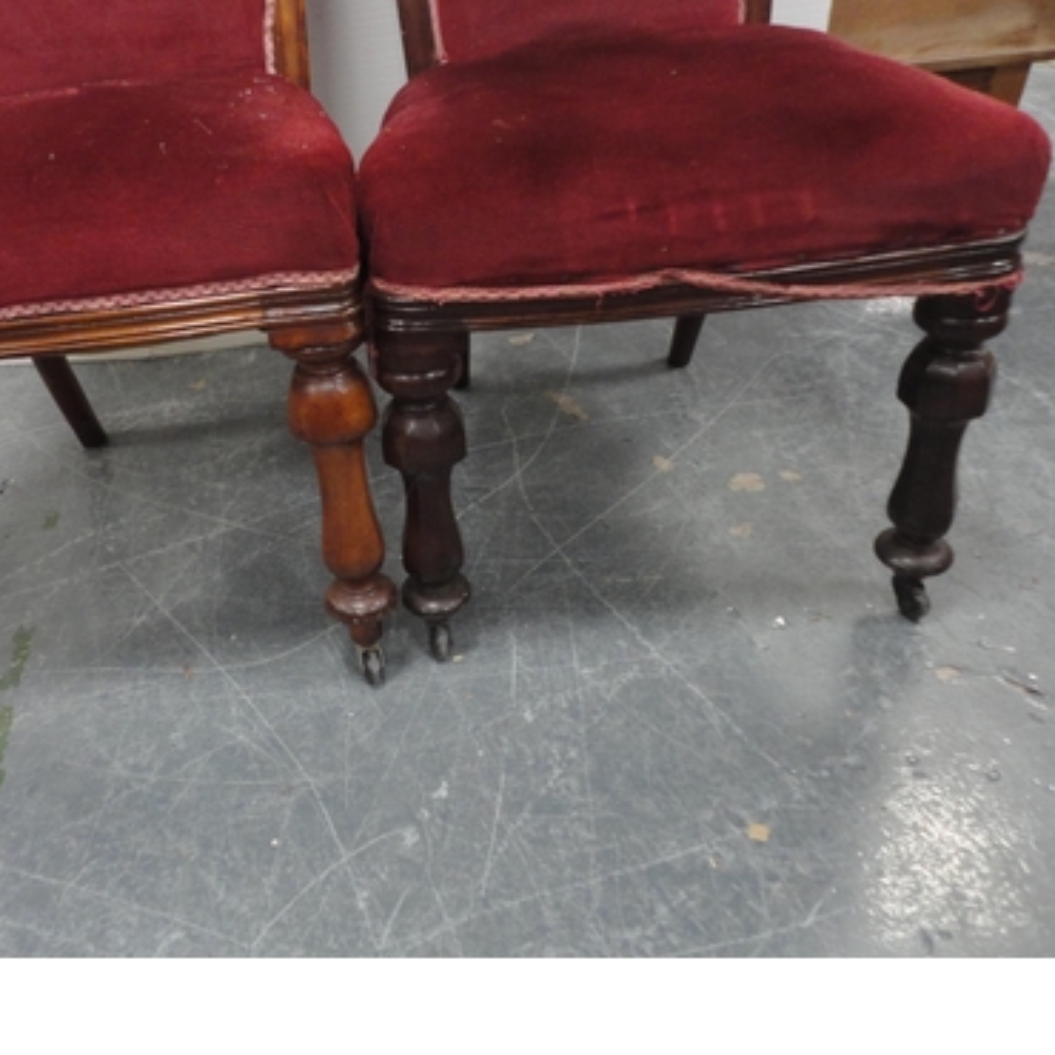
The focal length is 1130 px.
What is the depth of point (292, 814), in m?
0.896
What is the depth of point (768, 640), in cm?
99.4
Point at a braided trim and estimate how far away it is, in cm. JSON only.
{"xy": [35, 309], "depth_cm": 78.5}
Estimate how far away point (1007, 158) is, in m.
0.759
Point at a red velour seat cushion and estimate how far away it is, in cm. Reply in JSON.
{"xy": [680, 163], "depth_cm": 75.4}
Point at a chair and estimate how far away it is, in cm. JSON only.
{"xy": [58, 206], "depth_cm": 75.7}
